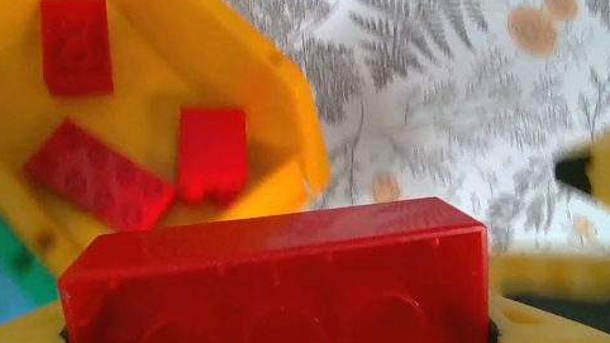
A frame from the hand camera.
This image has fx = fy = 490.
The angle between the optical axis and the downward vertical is 23°.
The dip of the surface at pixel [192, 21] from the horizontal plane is 88°.
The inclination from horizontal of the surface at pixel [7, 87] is 3°.
